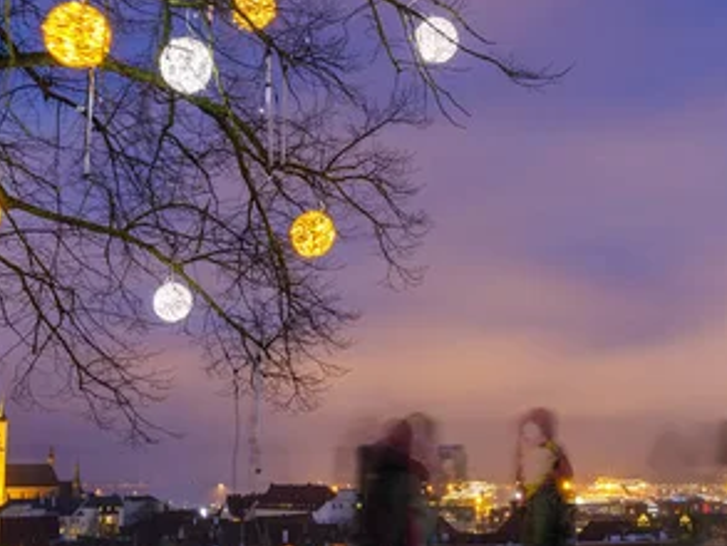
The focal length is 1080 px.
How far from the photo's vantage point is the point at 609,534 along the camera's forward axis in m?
38.0

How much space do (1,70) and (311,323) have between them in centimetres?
354

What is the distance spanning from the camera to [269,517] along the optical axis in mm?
53589

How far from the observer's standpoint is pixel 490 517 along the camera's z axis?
4410 centimetres

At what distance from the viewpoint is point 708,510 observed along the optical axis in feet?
20.3

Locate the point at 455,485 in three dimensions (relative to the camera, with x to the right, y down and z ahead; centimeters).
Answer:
(58, 134, 678)

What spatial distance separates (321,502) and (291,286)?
57163mm

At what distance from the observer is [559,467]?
6.33m

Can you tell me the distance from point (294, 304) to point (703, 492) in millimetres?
4240

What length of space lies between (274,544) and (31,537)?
9.83 meters

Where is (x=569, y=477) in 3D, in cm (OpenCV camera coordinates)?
(122, 121, 633)

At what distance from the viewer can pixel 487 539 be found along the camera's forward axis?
35.6 metres

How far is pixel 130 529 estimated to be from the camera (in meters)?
59.4

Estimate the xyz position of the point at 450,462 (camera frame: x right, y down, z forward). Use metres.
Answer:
(0.53, 1.16, 6.54)

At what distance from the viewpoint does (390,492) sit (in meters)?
5.63

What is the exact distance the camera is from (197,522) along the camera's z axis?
165 feet
